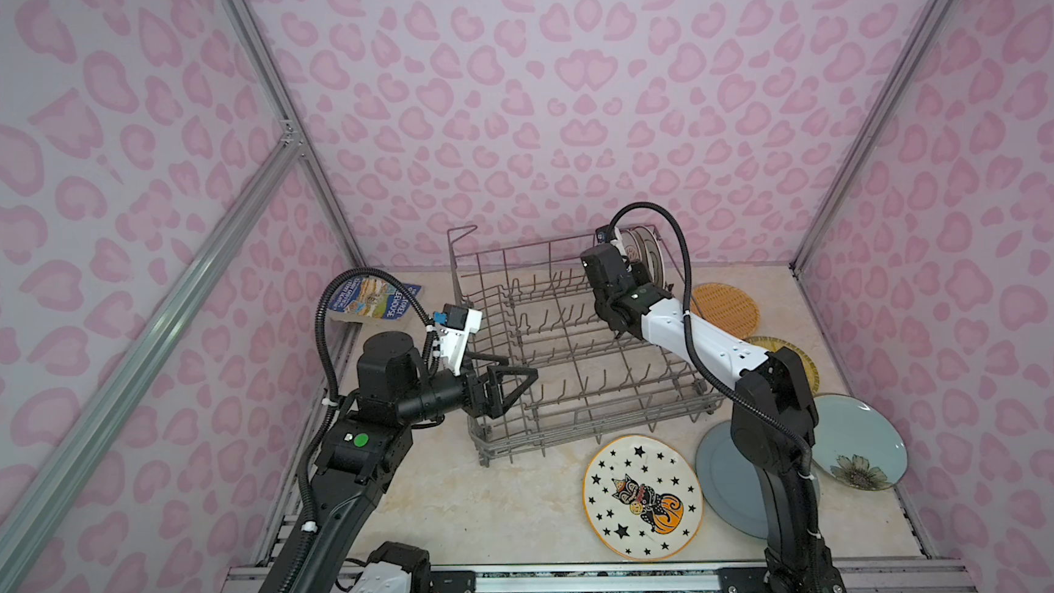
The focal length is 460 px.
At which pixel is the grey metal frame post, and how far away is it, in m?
(293, 127), 0.920 m
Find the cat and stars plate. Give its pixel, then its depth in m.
(643, 501), 0.837 m
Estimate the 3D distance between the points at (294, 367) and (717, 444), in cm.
89.7
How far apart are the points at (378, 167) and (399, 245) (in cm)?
23.3
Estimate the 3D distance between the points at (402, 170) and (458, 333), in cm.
59.3
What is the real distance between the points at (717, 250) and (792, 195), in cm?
22.0
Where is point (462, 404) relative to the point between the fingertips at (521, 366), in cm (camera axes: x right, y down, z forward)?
-7.3, 4.2, -6.5
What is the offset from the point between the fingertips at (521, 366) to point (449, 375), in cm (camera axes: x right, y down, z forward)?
-9.0, 0.2, -7.0
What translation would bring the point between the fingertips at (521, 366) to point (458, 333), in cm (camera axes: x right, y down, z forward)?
-7.9, -5.3, -6.4
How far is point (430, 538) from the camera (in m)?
0.816
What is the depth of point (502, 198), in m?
1.104
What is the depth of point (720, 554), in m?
0.794
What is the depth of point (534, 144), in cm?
100.1
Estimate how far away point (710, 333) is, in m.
0.611
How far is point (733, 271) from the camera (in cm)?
122.5
